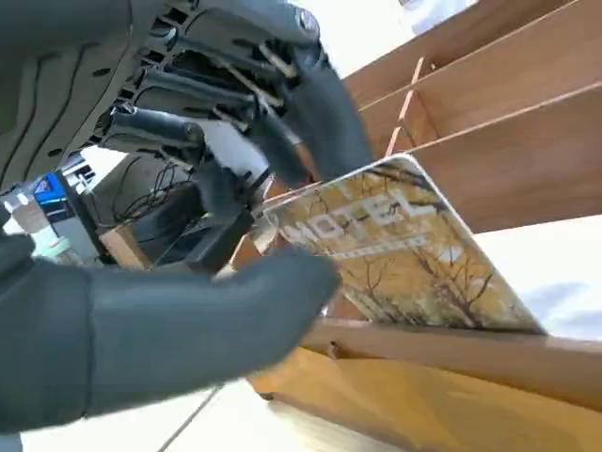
depth of the hotel card located at (400, 253) (m)	0.100
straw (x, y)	not in view
range to the spot at pixel (483, 381) (m)	0.110
